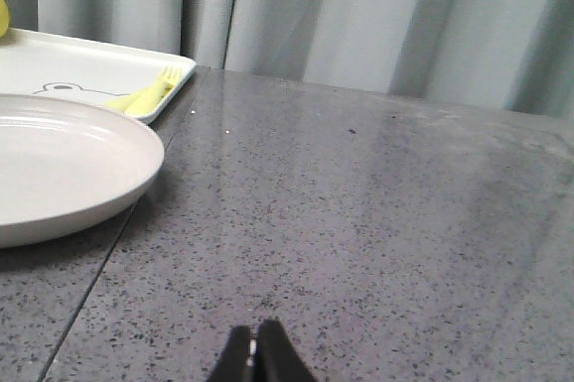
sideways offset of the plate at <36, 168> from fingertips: 5.7 inches to the left
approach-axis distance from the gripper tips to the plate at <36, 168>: 8.6 inches
